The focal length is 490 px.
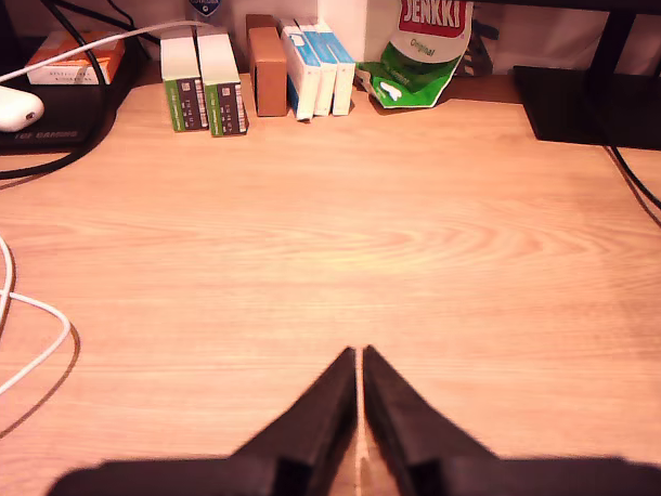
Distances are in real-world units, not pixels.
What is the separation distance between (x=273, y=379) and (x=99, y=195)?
22.2cm

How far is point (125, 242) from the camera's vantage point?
13.44 inches

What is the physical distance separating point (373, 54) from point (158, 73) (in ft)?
0.824

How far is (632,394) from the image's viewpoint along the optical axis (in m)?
0.250

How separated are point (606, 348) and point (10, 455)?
12.08 inches

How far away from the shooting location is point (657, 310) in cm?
29.7

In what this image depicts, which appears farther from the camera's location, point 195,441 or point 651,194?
point 651,194

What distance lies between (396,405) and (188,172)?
1.163 feet

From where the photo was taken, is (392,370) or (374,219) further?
(374,219)

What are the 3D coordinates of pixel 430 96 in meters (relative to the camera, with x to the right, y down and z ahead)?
(0.107, -0.161, 0.523)

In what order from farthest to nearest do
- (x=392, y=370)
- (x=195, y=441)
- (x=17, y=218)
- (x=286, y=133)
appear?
1. (x=286, y=133)
2. (x=17, y=218)
3. (x=195, y=441)
4. (x=392, y=370)

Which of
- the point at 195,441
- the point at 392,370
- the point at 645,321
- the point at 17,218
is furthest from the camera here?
the point at 17,218

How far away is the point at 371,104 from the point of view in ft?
1.726

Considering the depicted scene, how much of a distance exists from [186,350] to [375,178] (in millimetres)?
216

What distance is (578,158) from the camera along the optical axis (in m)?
0.442

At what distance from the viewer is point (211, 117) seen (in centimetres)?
44.9

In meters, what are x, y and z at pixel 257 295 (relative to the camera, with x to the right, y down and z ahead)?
(-0.045, 0.029, 0.304)

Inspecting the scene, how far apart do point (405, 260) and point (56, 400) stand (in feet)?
0.705

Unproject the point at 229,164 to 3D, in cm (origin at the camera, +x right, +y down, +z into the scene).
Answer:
(-8.6, -7.2, 42.4)

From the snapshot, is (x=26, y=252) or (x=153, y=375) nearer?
(x=153, y=375)

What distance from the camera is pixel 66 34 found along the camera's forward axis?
0.533m

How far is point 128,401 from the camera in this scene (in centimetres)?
24.6

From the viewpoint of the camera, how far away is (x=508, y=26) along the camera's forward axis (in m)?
0.575
